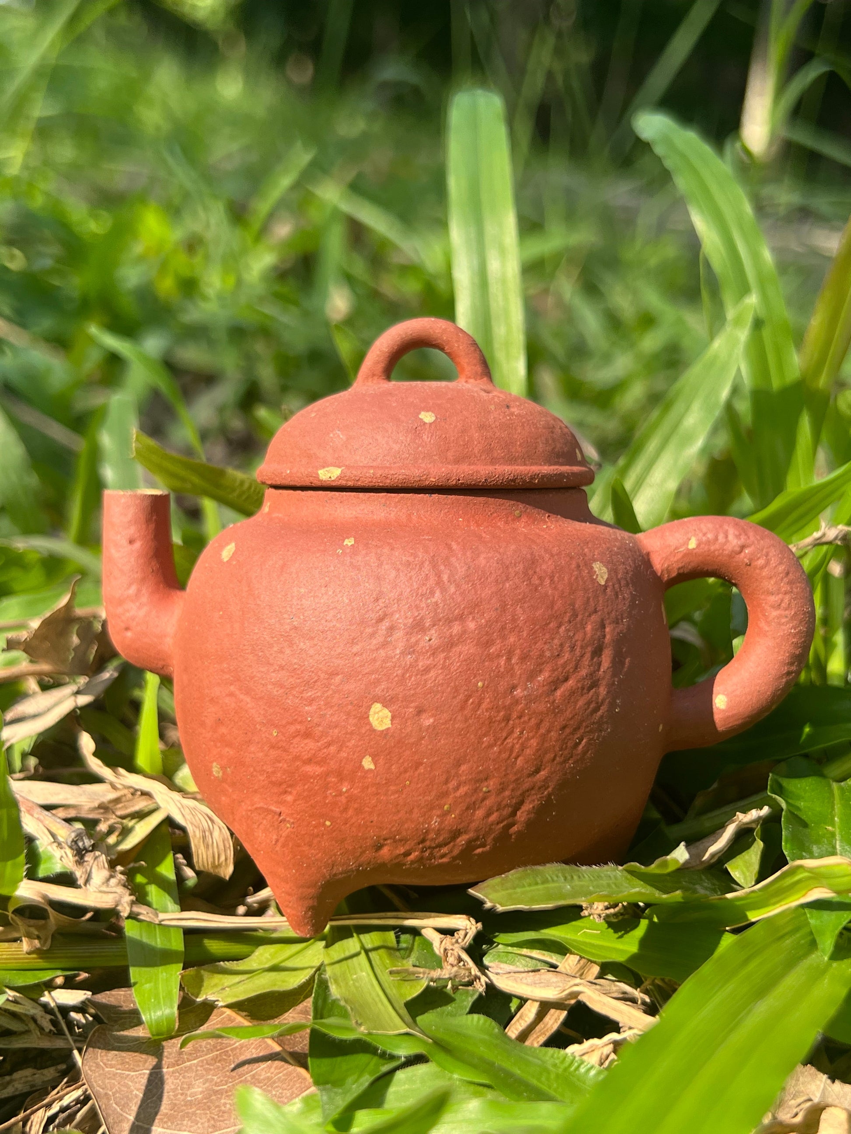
At what distance from the camera does the red clay teapot at pixel (432, 642) appear? 17.6 centimeters
What does the red clay teapot at pixel (432, 642) measure across? 9.7 centimeters
For my lab report, what is the width of the teapot handle at pixel (762, 636)? 2.2 centimeters
